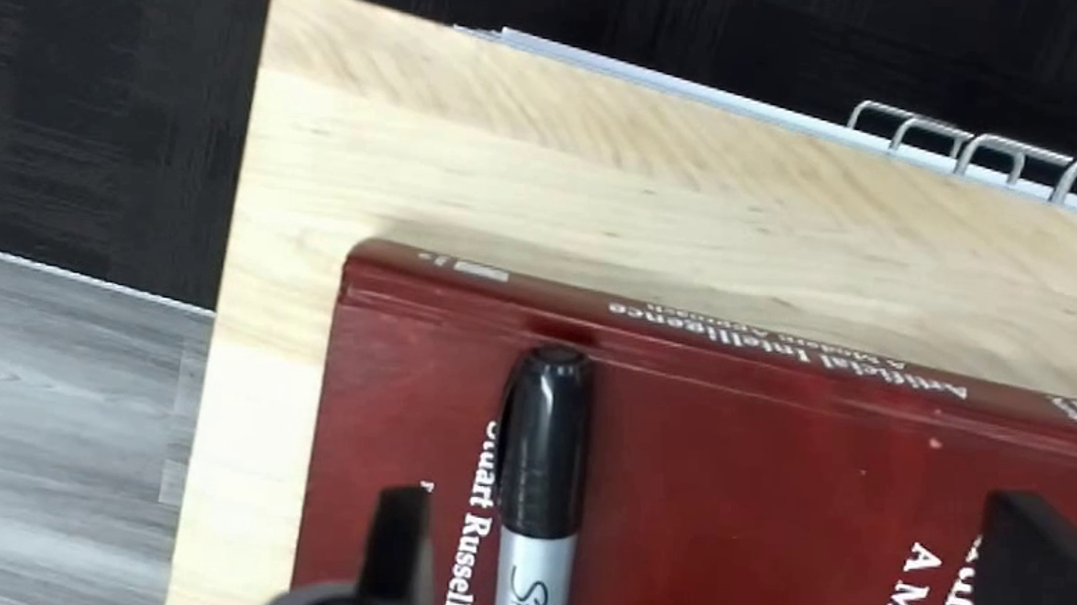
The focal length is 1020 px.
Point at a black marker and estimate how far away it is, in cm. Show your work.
Pixel: (544, 421)
Edges: (500, 513), (580, 519)
Span in pixels = sqrt((580 - 500)^2 + (519 - 513)^2) = 80 px
Real span: about 2.2 cm
Depth = focal length * real span / span in pixels = 1020 * 2.2 / 80 = 28.1 cm
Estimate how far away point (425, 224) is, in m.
0.307
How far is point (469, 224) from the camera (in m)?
0.307
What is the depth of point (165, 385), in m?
1.262
